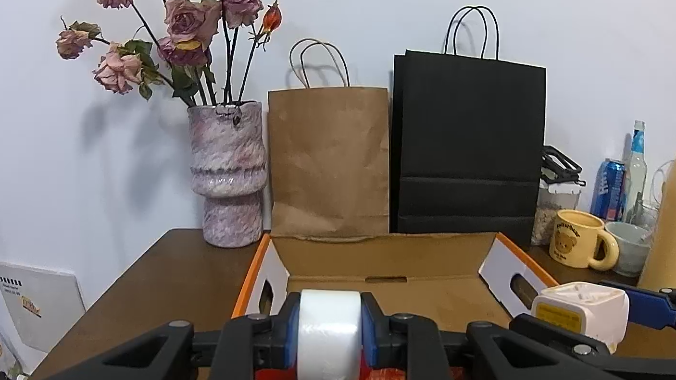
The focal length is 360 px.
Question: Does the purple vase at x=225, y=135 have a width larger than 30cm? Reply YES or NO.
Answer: NO.

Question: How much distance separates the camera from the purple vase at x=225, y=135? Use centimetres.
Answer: 53.1

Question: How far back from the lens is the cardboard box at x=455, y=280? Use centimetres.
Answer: 49.3

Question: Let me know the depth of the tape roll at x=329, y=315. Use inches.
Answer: 4.9

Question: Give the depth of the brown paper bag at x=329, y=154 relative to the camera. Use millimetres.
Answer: 600

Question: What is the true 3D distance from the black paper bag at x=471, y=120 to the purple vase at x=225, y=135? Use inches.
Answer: 15.3

